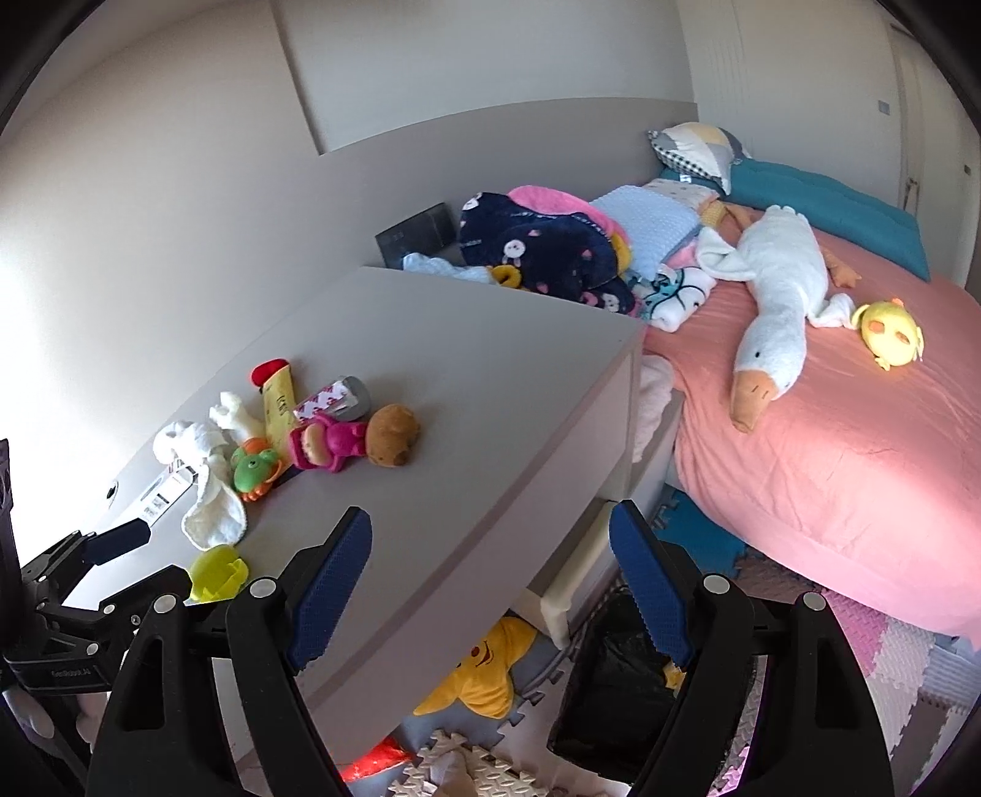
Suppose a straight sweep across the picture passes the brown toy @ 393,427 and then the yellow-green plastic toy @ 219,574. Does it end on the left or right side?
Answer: left
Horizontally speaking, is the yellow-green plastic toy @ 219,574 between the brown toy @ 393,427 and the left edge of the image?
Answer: yes
